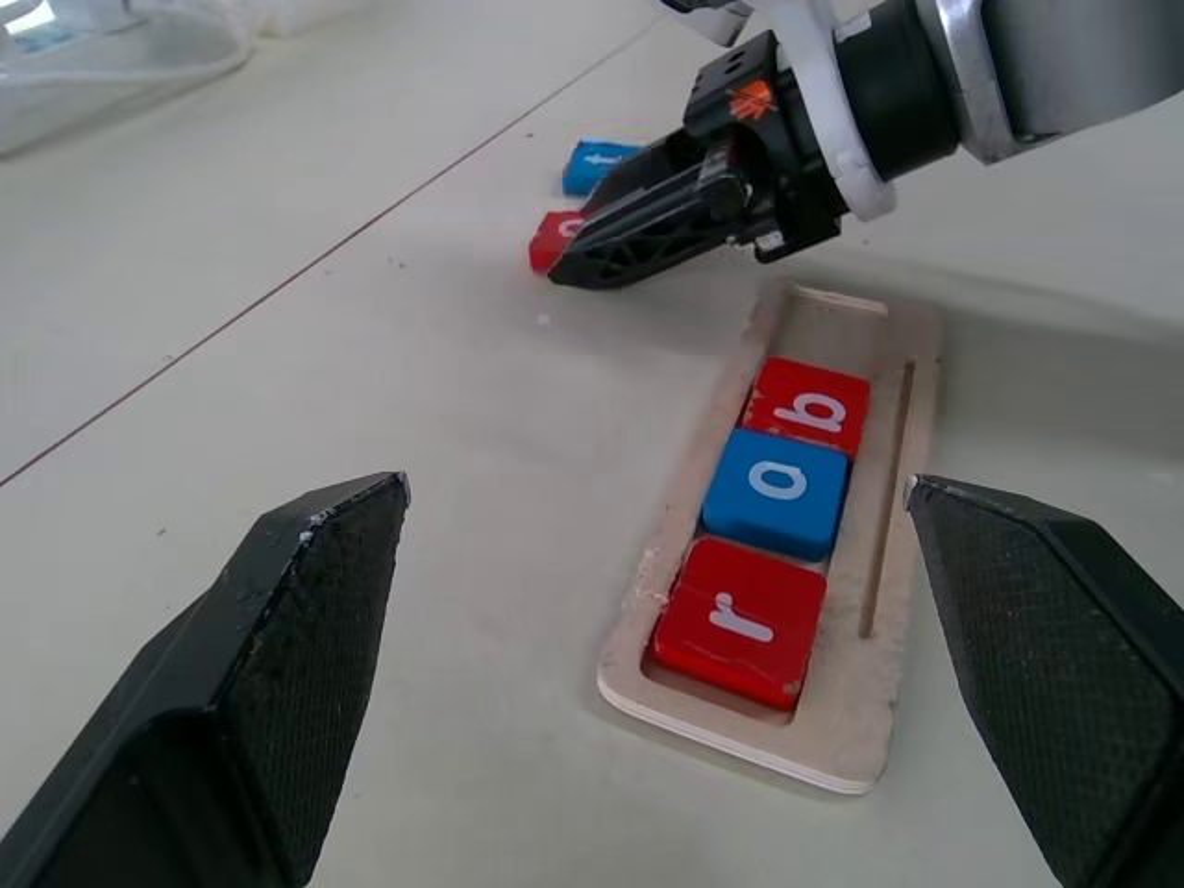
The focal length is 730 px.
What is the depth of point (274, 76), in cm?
43.7
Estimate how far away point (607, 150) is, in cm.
31.9
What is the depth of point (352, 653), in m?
0.079
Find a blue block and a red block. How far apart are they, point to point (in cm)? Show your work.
Blue block: pixel (774, 498), depth ≈ 18.7 cm
Red block: pixel (737, 628), depth ≈ 16.0 cm
Difference across the image ≈ 3.0 cm
Depth difference = 18.7 − 16.0 = 2.7 cm
Distance = √(difference across the image² + depth difference²) = √(3.0² + 2.7²) = 4.0 cm
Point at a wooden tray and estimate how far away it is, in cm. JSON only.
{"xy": [833, 744], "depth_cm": 14.9}
